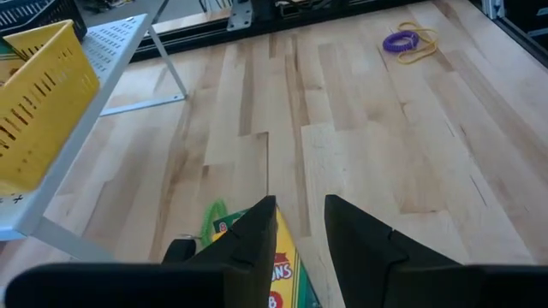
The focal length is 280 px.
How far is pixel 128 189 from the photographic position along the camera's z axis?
0.36 metres

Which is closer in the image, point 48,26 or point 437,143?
point 48,26

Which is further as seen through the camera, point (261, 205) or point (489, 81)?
point (489, 81)

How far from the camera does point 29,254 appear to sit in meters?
0.33

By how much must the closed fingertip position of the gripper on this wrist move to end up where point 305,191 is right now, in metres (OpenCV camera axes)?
(0.022, 0.019, 0.198)

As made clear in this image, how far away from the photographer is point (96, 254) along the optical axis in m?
0.23

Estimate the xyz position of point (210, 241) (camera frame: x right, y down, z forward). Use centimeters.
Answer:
(-6.9, 8.8, 28.7)

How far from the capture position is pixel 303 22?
54.2 cm

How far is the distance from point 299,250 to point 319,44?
369mm

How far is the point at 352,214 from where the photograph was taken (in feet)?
0.28

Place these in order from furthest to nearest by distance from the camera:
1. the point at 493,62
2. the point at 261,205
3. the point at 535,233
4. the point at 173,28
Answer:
the point at 173,28 → the point at 493,62 → the point at 535,233 → the point at 261,205

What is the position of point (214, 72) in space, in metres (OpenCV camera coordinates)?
(-0.113, -0.155, 0.507)

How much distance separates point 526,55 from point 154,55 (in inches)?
25.38

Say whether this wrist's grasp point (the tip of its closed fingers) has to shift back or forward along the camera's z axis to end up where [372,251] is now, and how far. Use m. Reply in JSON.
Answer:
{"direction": "back", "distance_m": 0.043}

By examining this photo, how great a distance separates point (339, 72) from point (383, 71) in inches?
2.52

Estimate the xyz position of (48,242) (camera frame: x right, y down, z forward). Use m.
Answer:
(-0.162, 0.061, 0.194)

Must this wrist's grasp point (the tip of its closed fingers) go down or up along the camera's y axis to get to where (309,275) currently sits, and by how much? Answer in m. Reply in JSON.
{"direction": "down", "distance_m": 0.088}

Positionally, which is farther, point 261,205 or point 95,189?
point 95,189

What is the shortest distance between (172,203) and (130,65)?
1.355ft

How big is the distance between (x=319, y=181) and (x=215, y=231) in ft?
0.41

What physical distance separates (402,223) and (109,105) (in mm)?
519

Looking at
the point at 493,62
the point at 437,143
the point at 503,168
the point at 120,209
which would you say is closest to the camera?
the point at 503,168

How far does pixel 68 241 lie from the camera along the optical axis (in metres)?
0.21

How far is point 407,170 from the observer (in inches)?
11.69

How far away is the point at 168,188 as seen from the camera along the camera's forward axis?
351mm

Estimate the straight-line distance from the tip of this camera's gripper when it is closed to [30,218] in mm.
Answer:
191

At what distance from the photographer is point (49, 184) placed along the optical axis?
0.20 m
